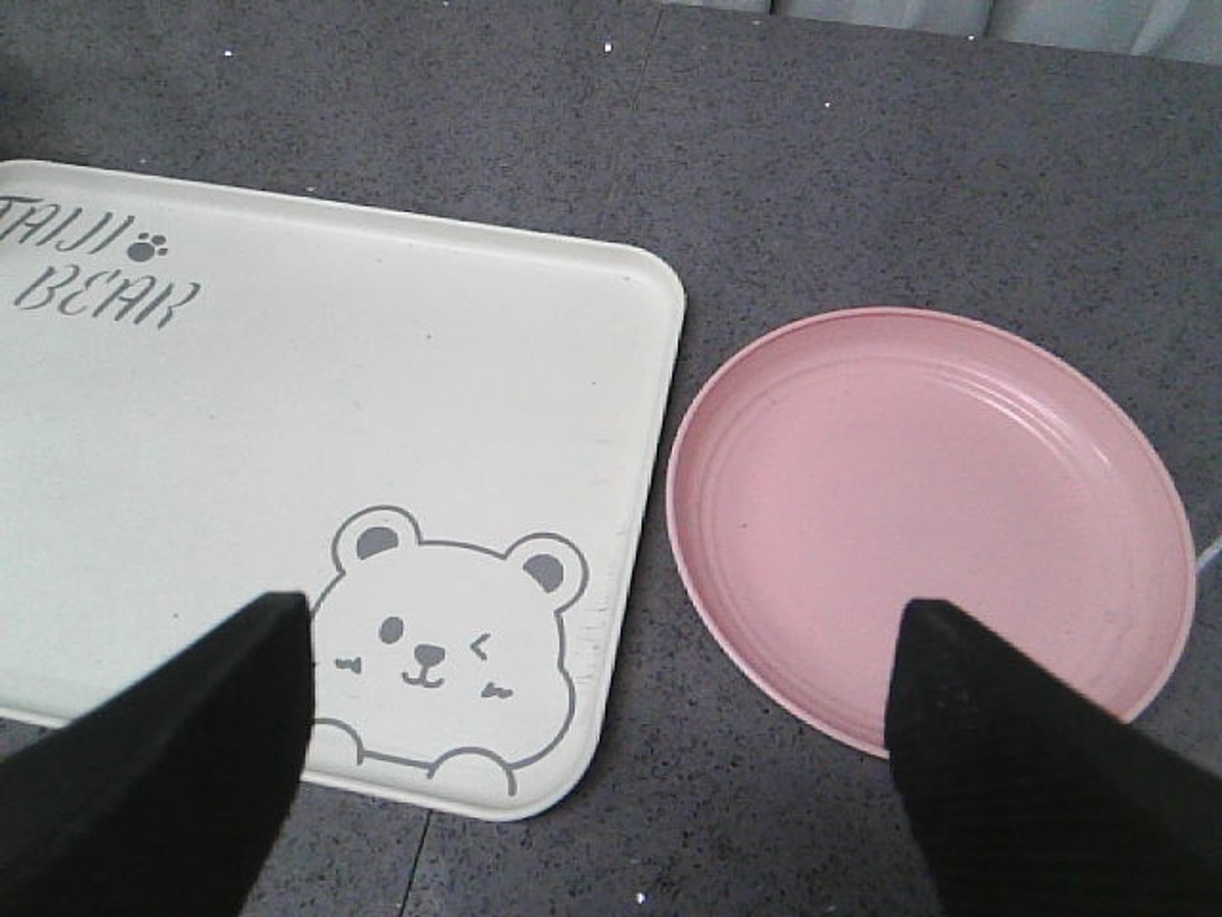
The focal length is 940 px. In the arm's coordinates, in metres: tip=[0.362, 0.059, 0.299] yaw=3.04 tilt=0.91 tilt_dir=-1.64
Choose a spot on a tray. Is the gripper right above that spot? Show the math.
Tray: at (388, 415)
Where the gripper would land: (619, 874)
Gap right in the image ≈ -0.103 m
Gap up in the image ≈ 0.184 m
Image right, in the arm's axes = (cos(yaw), sin(yaw)) = (cos(3.04), sin(3.04)) = (-0.995, 0.101)
Image up, in the arm's axes = (-sin(yaw), cos(yaw)) = (-0.101, -0.995)
Move = gap right · image right + gap up · image up = -0.103 · (-0.995, 0.101) + 0.184 · (-0.101, -0.995) = (0.084, -0.193) m
Target = tip + move = (0.362, 0.059) + (0.084, -0.193) = (0.446, -0.134) m
Distance to move = √(0.084² + (-0.193)²) = 0.210 m
Lined up (within 0.02 m)? 0.210 ≥ 0.02, so no
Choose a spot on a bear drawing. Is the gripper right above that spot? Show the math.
Bear drawing: at (440, 635)
Where the gripper would land: (619, 874)
Gap right in the image ≈ -0.070 m
Gap up in the image ≈ 0.083 m
Image right, in the arm's axes = (cos(yaw), sin(yaw)) = (cos(3.04), sin(3.04)) = (-0.995, 0.101)
Image up, in the arm's axes = (-sin(yaw), cos(yaw)) = (-0.101, -0.995)
Move = gap right · image right + gap up · image up = -0.070 · (-0.995, 0.101) + 0.083 · (-0.101, -0.995) = (0.061, -0.090) m
Target = tip + move = (0.362, 0.059) + (0.061, -0.090) = (0.423, -0.031) m
Distance to move = √(0.061² + (-0.090)²) = 0.109 m
Lined up (within 0.02 m)? 0.109 ≥ 0.02, so no
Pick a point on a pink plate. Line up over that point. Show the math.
Pink plate: at (875, 459)
Where the gripper would land: (619, 874)
Gap right in the image ≈ 0.109 m
Gap up in the image ≈ 0.163 m
Image right, in the arm's axes = (cos(yaw), sin(yaw)) = (cos(3.04), sin(3.04)) = (-0.995, 0.101)
Image up, in the arm's axes = (-sin(yaw), cos(yaw)) = (-0.101, -0.995)
Move = gap right · image right + gap up · image up = 0.109 · (-0.995, 0.101) + 0.163 · (-0.101, -0.995) = (-0.125, -0.151) m
Target = tip + move = (0.362, 0.059) + (-0.125, -0.151) = (0.237, -0.092) m
Distance to move = √((-0.125)² + (-0.151)²) = 0.196 m
Lined up already (within 0.02 m)? 0.196 ≥ 0.02, so no
